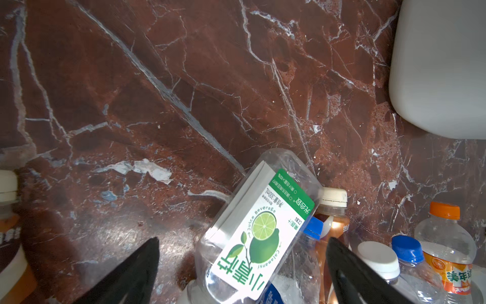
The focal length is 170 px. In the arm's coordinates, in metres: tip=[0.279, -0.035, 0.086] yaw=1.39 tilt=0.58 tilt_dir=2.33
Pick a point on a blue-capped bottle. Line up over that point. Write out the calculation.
Blue-capped bottle: pixel (417, 272)
Where the gripper would land: (211, 206)
Error right in the image: about 0.249 m
Error up in the image: about -0.095 m
Image right, in the arm's axes = (cos(yaw), sin(yaw)) = (cos(1.39), sin(1.39)) = (0.180, 0.984)
Image up, in the arm's axes = (-sin(yaw), cos(yaw)) = (-0.984, 0.180)
Move = error right * image right + error up * image up = 0.249 * (0.180, 0.984) + (-0.095) * (-0.984, 0.180) = (0.138, 0.228) m
Target = tip + move = (0.279, -0.035) + (0.138, 0.228) = (0.417, 0.193) m
Length of the move = sqrt(0.138^2 + 0.228^2) = 0.267 m
Lined up already (within 0.02 m)? 0.267 >= 0.02, so no
